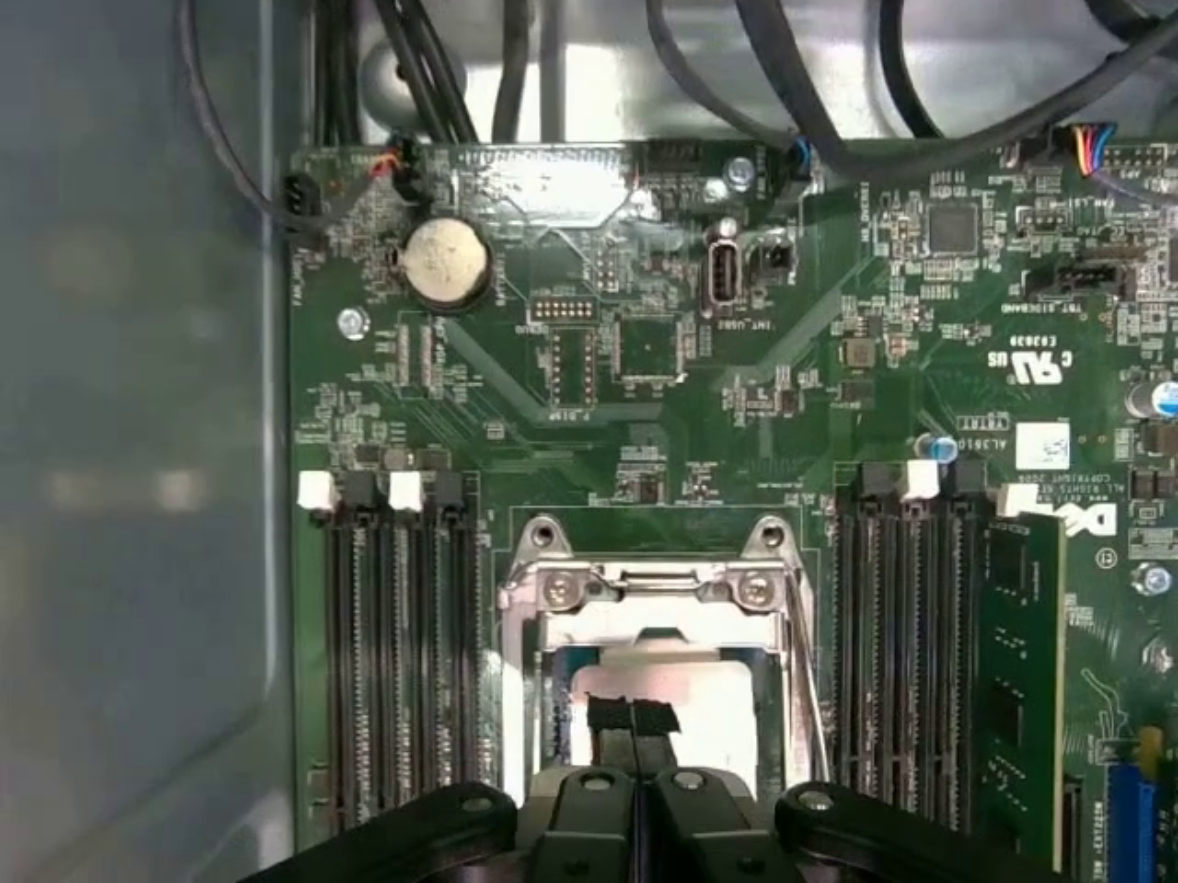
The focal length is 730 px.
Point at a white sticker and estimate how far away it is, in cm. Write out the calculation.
Location: (1040, 447)
Edge pixels: (1016, 446), (1070, 446)
Size in the image = 1070 - 1016 = 54 px
Actual size: about 1.3 cm
Distance from the camera = focal length * actual size / size in the image = 730 * 1.3 / 54 = 17.6 cm
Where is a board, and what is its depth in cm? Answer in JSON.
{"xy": [608, 368], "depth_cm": 18.0}
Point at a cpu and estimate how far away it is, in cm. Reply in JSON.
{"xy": [709, 690], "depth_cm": 17.2}
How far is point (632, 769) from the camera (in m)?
0.124
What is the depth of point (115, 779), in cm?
12.0
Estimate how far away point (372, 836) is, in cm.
9.7
